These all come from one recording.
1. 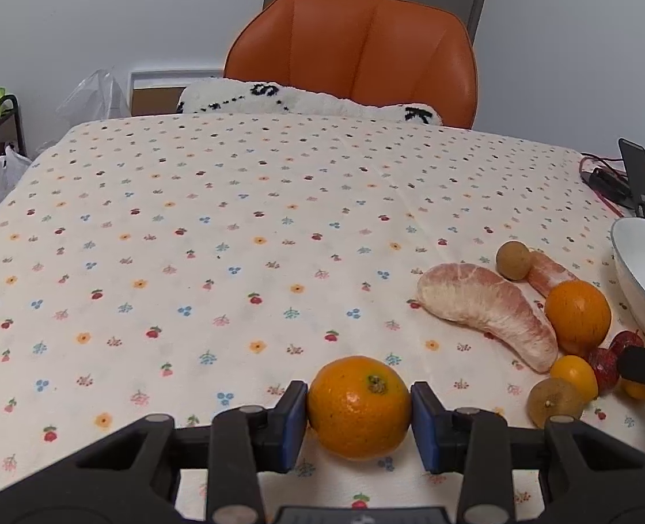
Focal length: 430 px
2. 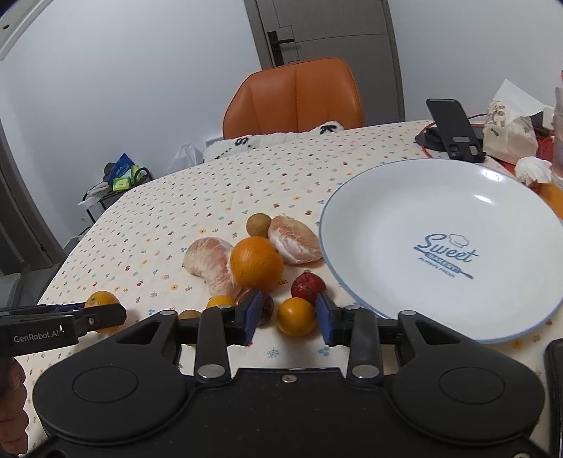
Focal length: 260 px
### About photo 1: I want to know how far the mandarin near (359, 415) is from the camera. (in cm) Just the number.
12.9

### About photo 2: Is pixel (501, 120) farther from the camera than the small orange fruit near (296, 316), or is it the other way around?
pixel (501, 120)

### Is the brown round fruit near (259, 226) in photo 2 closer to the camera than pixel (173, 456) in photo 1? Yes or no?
No.

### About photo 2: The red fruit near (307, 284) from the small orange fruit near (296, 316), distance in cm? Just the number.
2.8

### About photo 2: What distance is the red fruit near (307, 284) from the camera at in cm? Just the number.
17.6

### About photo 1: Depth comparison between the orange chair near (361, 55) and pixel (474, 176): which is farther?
orange chair near (361, 55)

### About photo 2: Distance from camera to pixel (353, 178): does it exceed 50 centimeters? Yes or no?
No.

